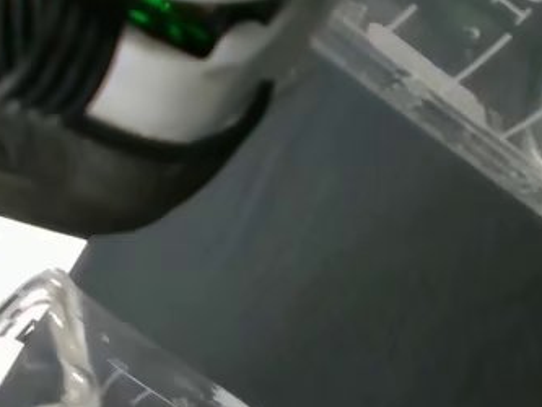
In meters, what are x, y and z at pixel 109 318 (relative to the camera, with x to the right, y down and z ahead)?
(-0.030, 0.022, 0.188)

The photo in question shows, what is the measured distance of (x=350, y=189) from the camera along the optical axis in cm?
37.1

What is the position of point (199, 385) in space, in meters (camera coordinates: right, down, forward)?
(-0.014, 0.036, 0.195)

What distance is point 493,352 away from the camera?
235mm

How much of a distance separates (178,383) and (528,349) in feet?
0.278

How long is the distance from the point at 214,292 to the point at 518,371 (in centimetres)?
20.7

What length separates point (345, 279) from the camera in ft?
1.063

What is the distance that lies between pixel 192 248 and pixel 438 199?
190 millimetres

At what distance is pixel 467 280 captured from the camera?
265 mm

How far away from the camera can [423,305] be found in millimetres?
274

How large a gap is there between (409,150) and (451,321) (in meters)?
0.105

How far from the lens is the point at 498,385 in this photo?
8.85 inches

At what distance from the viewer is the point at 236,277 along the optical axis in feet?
1.327

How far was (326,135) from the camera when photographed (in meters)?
0.430

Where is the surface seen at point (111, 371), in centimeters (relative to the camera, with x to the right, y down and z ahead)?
(-2.8, 3.0, 17.8)

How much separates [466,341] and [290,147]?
226 millimetres

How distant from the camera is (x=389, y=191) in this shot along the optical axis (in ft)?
1.122

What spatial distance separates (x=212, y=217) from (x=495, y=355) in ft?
0.876

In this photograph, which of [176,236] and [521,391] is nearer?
[521,391]
